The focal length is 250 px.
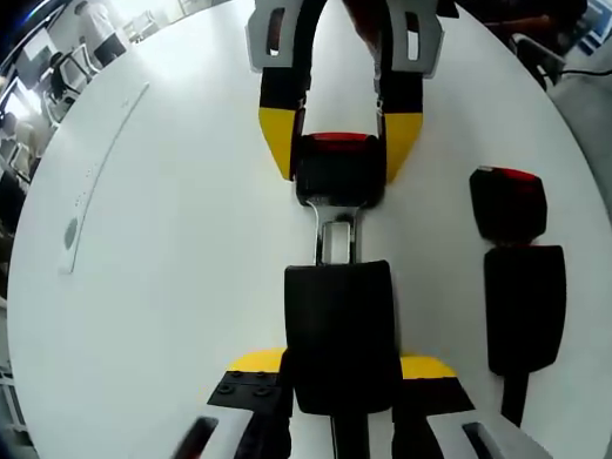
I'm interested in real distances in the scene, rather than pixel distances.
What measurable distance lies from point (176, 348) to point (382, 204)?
0.530 feet

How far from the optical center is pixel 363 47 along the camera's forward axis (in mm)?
214

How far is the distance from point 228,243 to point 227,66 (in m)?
0.220

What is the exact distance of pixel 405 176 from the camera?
15.0 centimetres

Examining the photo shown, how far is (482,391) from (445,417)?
88 millimetres

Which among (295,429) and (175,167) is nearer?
(295,429)

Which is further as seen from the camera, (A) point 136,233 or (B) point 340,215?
(A) point 136,233

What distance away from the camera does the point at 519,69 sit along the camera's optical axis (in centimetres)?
18.5

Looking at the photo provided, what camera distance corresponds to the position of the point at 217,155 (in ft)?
0.593

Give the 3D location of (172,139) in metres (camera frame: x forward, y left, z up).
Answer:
(0.201, 0.130, 0.085)

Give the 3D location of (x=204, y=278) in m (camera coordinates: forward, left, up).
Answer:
(0.147, 0.065, -0.031)

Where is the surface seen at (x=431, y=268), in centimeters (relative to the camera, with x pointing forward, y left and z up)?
(12.7, -7.1, -2.2)

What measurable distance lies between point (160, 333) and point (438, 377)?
0.164 meters

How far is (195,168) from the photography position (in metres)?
0.180

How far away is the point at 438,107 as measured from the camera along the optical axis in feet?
0.553

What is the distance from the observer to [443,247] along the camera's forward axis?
5.12 inches

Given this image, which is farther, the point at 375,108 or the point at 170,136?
the point at 170,136

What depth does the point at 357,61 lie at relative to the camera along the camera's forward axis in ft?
0.667

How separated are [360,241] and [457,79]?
0.202m

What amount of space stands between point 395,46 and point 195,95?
0.705 feet

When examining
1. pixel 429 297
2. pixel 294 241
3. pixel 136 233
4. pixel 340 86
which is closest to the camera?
pixel 429 297

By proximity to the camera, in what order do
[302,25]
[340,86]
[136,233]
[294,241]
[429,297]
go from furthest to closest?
[340,86] → [136,233] → [294,241] → [429,297] → [302,25]

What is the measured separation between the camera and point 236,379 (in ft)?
0.249
